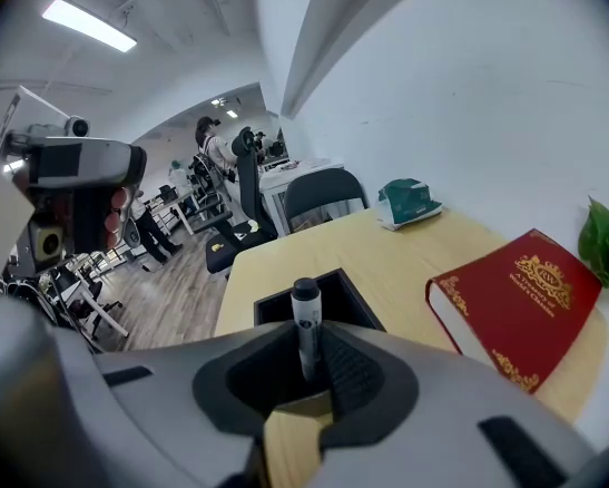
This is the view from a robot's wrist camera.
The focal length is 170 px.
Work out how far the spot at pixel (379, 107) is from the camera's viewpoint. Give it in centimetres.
~50.1cm
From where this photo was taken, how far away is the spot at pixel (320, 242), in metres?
~0.426m
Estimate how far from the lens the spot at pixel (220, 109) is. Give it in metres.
~3.606m
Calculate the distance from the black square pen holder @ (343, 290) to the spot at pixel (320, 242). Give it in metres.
~0.280m
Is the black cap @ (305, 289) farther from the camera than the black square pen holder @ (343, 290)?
No
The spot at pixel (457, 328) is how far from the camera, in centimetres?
~14.3cm
